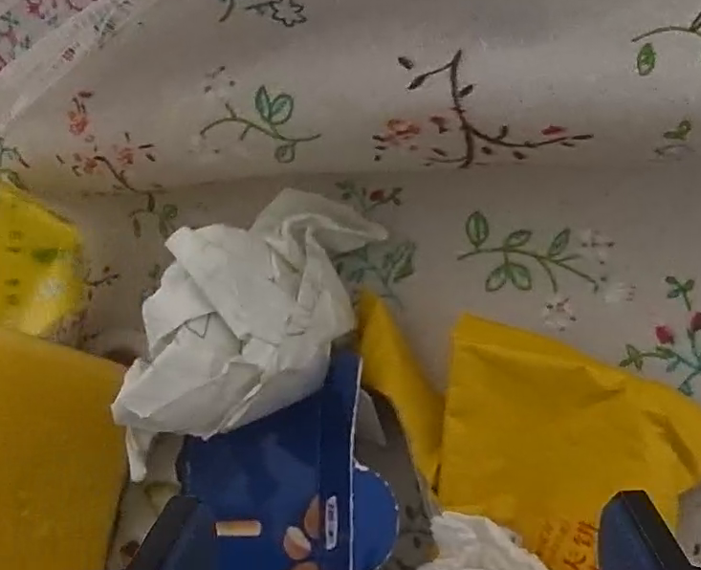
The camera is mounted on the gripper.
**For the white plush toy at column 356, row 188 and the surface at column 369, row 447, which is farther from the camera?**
I don't see the white plush toy anywhere in the frame.

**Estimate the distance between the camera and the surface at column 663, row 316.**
13.7 centimetres

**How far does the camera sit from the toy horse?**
I'd need a view that shows the toy horse, and this one doesn't.

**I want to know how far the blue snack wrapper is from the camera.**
14.5 centimetres

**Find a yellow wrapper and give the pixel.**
column 554, row 434

